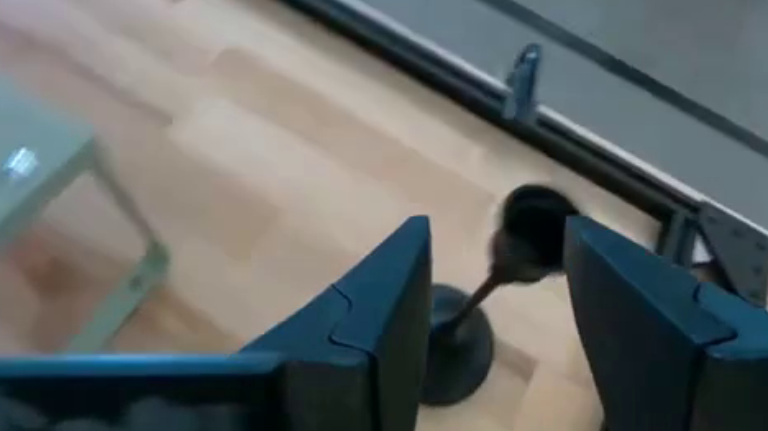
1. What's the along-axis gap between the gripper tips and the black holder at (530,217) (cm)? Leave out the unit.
6.8
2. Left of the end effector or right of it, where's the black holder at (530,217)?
right
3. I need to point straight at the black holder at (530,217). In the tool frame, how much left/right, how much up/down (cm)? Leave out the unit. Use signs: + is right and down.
(1.3, 2.8)
